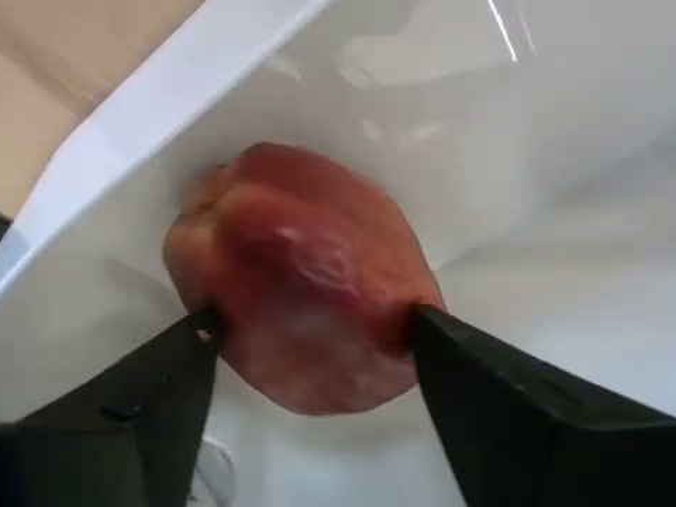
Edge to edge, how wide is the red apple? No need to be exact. About 52 mm across.
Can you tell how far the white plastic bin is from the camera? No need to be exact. About 143 mm from the camera.
